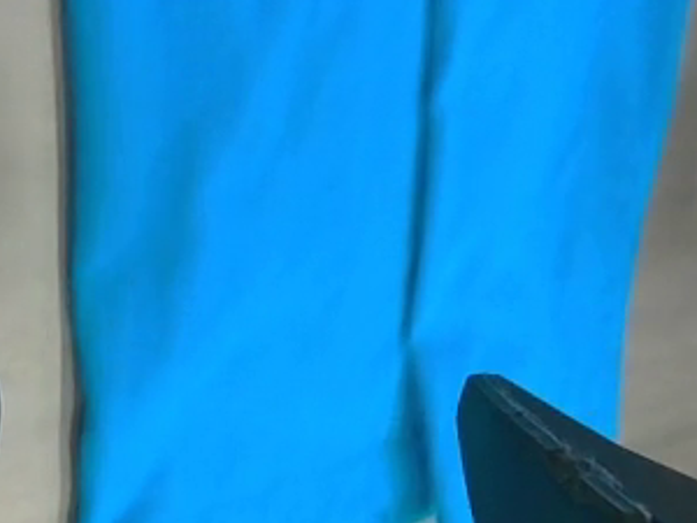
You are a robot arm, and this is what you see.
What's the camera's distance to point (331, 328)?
257 millimetres
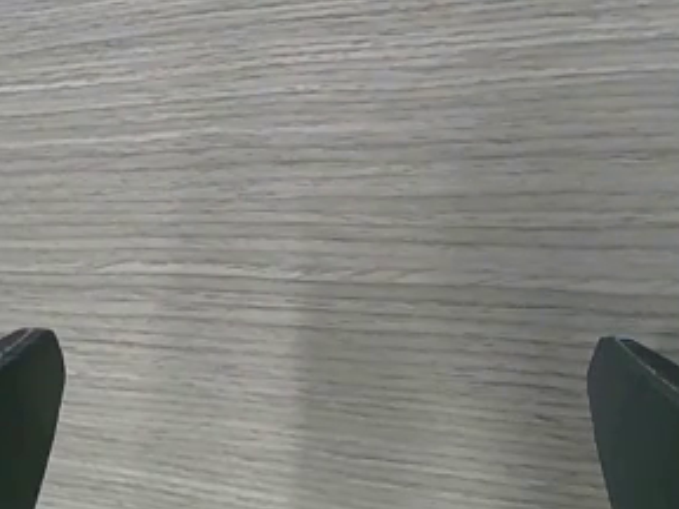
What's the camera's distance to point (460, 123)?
206 millimetres
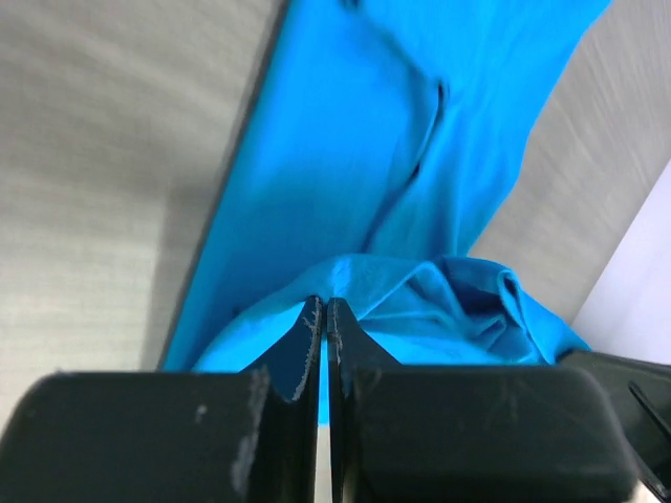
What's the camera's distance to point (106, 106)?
136 millimetres
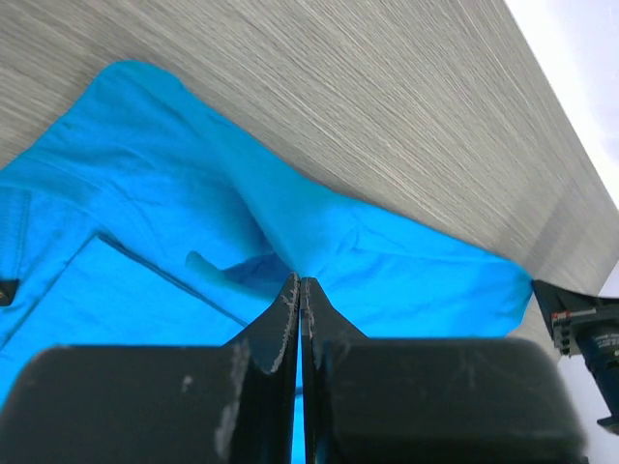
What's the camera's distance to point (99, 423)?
30 millimetres
